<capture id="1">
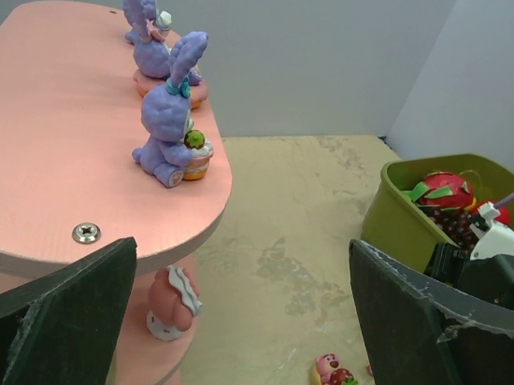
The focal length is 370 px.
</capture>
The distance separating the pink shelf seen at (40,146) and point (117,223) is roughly 7.8 centimetres.
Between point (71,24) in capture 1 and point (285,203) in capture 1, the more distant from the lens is point (285,203) in capture 1.
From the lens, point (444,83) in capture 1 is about 102.0 centimetres away.
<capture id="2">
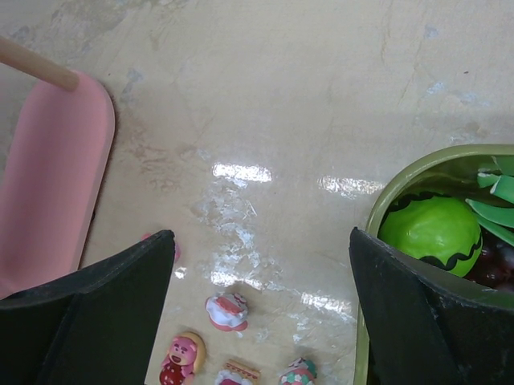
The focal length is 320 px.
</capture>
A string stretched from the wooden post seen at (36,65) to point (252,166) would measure 31.7 centimetres.
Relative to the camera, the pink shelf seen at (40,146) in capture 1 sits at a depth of 22.0 centimetres.
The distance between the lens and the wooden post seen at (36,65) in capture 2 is 41.5 centimetres.
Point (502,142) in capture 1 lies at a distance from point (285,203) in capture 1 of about 56.9 centimetres.
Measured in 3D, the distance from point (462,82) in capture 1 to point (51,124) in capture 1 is 103.7 centimetres.
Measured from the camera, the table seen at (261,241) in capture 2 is 42.0 centimetres away.
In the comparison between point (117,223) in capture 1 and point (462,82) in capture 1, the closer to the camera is point (117,223) in capture 1.
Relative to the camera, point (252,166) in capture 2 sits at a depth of 42.8 centimetres.
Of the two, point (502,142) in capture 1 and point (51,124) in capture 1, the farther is point (502,142) in capture 1.
